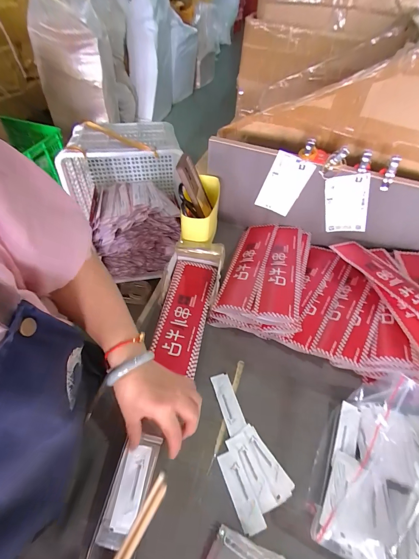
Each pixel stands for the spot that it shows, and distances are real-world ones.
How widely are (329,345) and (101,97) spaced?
2129 millimetres

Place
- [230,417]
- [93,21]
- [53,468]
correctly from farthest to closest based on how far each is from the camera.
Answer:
[93,21]
[230,417]
[53,468]

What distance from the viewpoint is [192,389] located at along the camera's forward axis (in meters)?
0.375

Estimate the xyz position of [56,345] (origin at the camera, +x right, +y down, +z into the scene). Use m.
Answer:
(-0.149, 0.064, 0.264)

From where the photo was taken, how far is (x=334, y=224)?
0.598m

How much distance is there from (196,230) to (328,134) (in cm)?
33.0

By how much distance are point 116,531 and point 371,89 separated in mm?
772

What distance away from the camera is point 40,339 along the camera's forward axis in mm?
246

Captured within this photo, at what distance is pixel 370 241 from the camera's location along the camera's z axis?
0.594 metres

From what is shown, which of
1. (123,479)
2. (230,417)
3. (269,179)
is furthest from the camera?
(269,179)

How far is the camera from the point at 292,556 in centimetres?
33.3

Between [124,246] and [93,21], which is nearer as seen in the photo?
[124,246]

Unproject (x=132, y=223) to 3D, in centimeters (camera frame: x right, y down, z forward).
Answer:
(-32.0, -23.5, 113.4)

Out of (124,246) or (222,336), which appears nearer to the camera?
(222,336)

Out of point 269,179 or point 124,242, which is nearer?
point 269,179

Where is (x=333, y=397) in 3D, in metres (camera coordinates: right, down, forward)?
(0.203, 0.192, 0.442)

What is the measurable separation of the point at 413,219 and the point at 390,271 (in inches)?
4.48

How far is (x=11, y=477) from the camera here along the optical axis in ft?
0.710

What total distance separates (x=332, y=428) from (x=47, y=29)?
2.457 meters

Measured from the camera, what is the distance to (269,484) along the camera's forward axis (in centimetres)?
37.2

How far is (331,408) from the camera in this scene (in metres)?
0.429

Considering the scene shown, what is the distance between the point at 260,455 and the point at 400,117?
664mm

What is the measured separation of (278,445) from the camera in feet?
1.304
